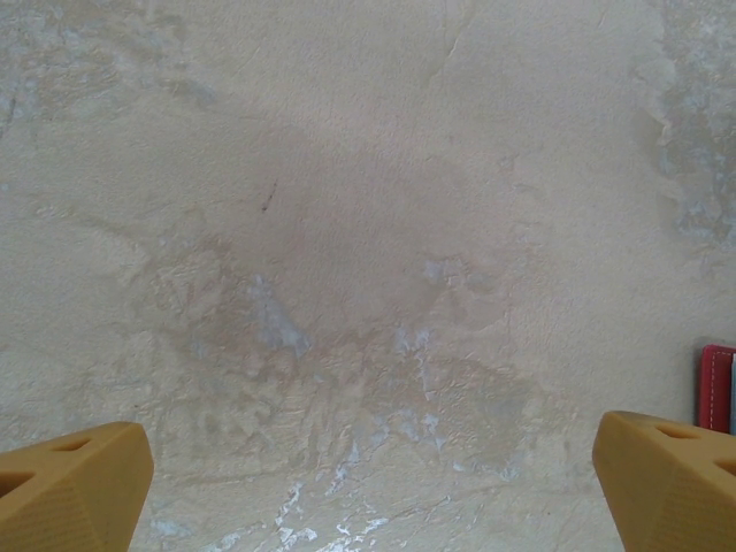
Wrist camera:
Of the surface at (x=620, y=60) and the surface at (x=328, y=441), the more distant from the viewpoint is the surface at (x=620, y=60).
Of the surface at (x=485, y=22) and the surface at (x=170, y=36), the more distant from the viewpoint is the surface at (x=485, y=22).
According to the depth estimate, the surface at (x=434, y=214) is 19.2 cm from the camera.
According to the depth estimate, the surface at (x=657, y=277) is 20.6 cm from the camera.
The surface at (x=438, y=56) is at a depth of 20.6 cm.
